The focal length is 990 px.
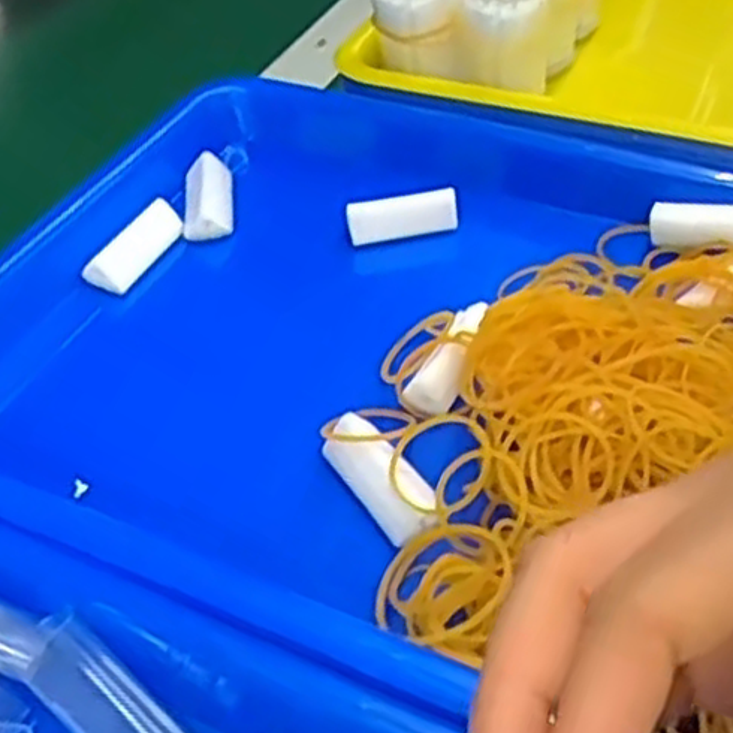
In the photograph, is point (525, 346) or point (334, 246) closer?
point (525, 346)

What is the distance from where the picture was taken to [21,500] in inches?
11.94

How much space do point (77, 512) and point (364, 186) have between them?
20.4 centimetres

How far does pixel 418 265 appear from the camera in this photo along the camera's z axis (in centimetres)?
42.8

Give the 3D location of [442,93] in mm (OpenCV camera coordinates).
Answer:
(33, -120, 426)

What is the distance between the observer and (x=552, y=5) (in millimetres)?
413

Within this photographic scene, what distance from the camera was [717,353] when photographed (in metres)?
0.318

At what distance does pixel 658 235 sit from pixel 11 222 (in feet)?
3.937

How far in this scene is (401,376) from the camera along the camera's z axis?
341 mm

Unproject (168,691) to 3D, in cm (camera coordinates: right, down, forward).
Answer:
(-5.3, 8.8, 27.8)

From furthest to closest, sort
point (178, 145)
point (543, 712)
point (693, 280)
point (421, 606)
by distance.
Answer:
point (178, 145) → point (693, 280) → point (421, 606) → point (543, 712)

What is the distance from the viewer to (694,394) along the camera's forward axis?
0.306 meters

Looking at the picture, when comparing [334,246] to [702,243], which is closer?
[702,243]

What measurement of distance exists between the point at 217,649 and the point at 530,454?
0.343 feet

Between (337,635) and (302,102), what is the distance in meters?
0.271

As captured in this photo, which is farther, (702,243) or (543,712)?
(702,243)

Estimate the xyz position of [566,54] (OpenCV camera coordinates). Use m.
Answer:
(0.100, -0.156, 0.481)

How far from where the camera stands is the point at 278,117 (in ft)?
1.497

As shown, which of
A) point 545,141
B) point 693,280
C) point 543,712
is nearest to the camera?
point 543,712

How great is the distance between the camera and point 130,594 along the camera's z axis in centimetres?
28.3

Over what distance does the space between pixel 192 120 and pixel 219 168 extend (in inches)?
1.15

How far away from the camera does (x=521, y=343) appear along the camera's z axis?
12.49 inches

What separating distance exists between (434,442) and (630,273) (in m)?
0.116
